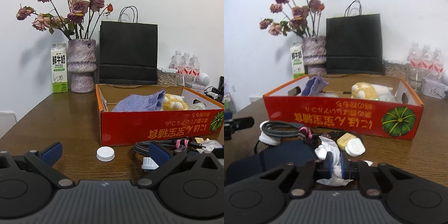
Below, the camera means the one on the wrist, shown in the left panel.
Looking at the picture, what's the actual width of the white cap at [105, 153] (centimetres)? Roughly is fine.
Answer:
3 centimetres.
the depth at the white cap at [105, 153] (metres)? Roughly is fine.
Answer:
0.21 metres.
